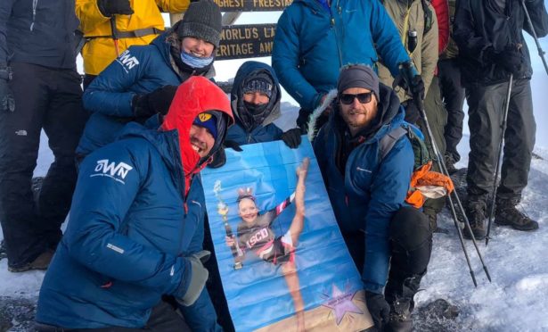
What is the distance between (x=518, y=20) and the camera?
14.2 feet

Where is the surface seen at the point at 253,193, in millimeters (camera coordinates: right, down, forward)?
(-145, 193, 3184)

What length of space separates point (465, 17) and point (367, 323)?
10.3ft

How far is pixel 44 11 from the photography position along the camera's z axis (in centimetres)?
352

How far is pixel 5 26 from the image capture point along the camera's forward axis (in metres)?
3.24

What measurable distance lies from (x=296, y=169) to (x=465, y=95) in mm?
2521

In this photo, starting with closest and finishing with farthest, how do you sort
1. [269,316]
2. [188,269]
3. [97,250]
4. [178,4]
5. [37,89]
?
[97,250], [188,269], [269,316], [37,89], [178,4]

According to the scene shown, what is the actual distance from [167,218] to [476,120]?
3.34 meters

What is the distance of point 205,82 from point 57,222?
2.22 m

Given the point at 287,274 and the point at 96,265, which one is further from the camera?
the point at 287,274

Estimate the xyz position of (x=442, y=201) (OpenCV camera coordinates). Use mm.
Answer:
(1460, 305, 3895)

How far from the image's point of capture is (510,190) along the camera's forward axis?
4.39 m

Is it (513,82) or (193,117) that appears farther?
(513,82)

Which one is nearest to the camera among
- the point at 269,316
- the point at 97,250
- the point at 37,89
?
the point at 97,250

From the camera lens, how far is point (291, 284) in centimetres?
294

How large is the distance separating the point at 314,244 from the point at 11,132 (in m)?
2.41

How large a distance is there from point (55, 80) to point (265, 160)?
6.06 feet

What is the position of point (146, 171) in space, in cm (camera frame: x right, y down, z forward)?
(-61, 3, 215)

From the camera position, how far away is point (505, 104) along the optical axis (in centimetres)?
421

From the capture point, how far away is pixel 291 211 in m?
3.23

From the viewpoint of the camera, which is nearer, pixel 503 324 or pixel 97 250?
pixel 97 250

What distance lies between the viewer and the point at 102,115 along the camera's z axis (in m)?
3.17

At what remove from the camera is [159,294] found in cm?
231
